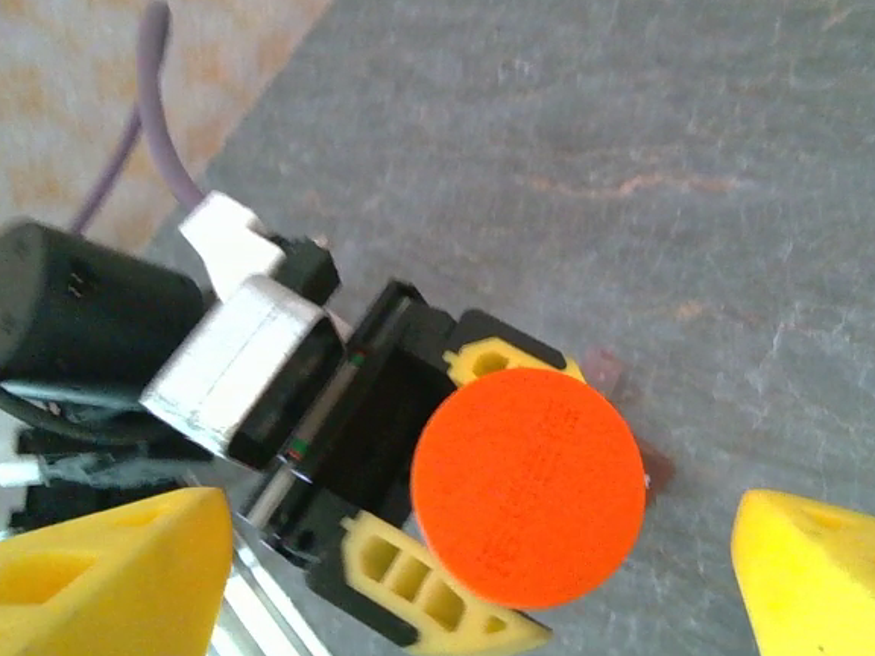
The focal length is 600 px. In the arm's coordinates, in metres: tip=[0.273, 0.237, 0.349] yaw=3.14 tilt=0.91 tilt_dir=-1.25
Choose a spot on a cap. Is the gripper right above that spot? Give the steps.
Cap: at (529, 489)
Going straight down, the gripper lands at: (543, 522)
Offset right in the image ~ -0.003 m
Offset up in the image ~ 0.007 m
Image right, in the arm's axes = (cos(yaw), sin(yaw)) = (cos(3.14), sin(3.14)) = (-1.000, 0.002)
Image up, in the arm's axes = (-sin(yaw), cos(yaw)) = (-0.002, -1.000)
Move = offset right * image right + offset up * image up = -0.003 * (-1.000, 0.002) + 0.007 * (-0.002, -1.000) = (0.003, -0.007) m
Goal = tip + move = (0.273, 0.237) + (0.003, -0.007) = (0.276, 0.230) m
Length of the move = sqrt(0.003**2 + (-0.007)**2) = 0.008 m
Lined up (within 0.02 m)? 0.008 < 0.02, so yes
